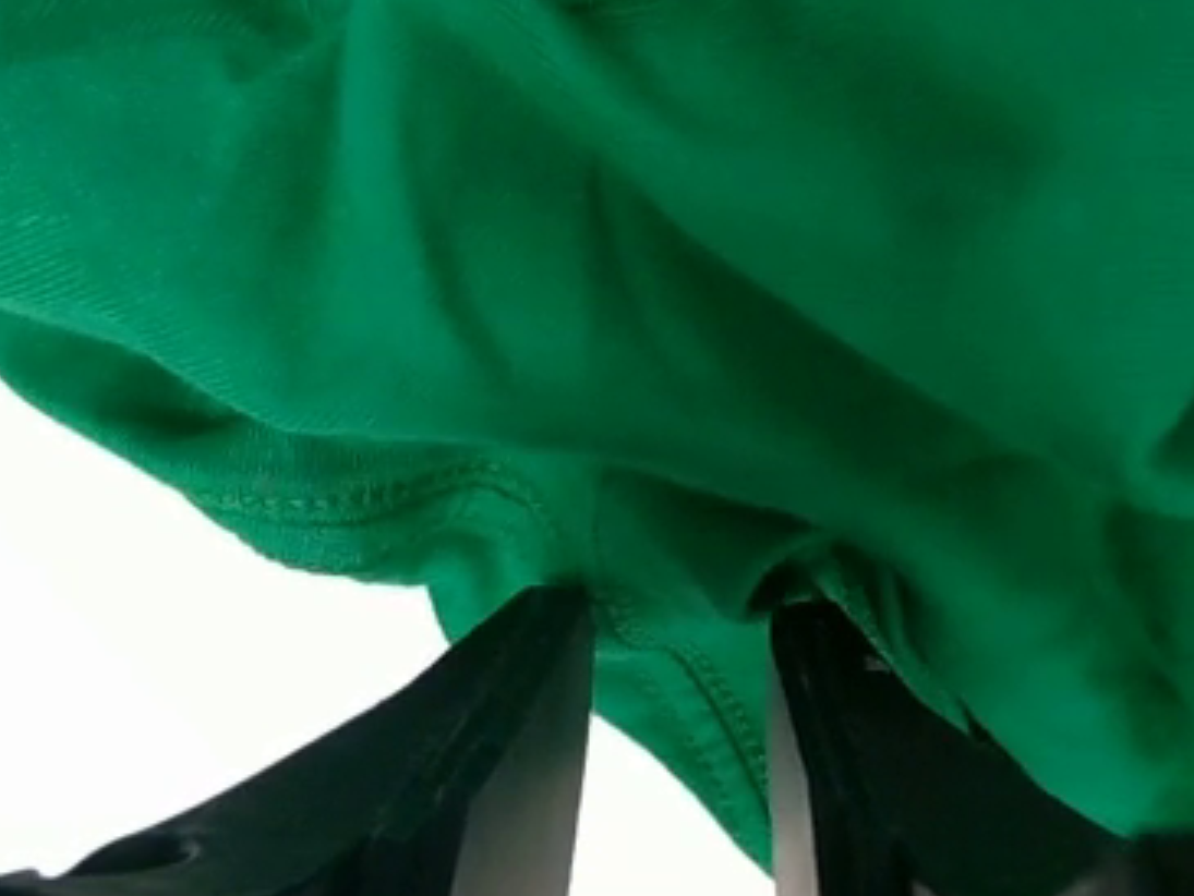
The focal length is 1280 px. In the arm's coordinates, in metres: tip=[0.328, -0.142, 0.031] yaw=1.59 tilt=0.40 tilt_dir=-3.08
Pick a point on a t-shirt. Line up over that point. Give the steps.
T-shirt: pixel (1100, 178)
Where the gripper would land: (673, 620)
Gap right in the picture ≈ 0.032 m
Gap up in the picture ≈ 0.062 m
Picture right, in the arm's axes = (cos(yaw), sin(yaw)) = (cos(1.59), sin(1.59)) = (-0.019, 1.000)
Picture up, in the arm's axes = (-sin(yaw), cos(yaw)) = (-1.000, -0.019)
Move = gap right · picture right + gap up · picture up = 0.032 · (-0.019, 1.000) + 0.062 · (-1.000, -0.019) = (-0.063, 0.031) m
New position = tip + move = (0.328, -0.142) + (-0.063, 0.031) = (0.265, -0.111) m
Distance to move = √((-0.063)² + 0.031²) = 0.070 m
Lined up before the move (within 0.02 m)? 0.070 ≥ 0.02, so no
